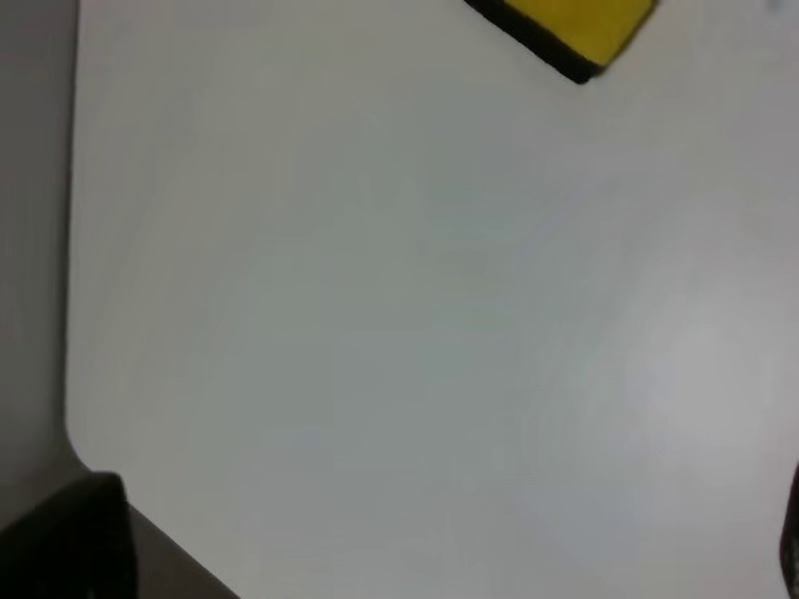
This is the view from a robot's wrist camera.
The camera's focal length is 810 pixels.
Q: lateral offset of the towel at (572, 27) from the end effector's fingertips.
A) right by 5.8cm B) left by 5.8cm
A)
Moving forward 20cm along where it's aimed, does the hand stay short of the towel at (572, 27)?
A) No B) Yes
B)
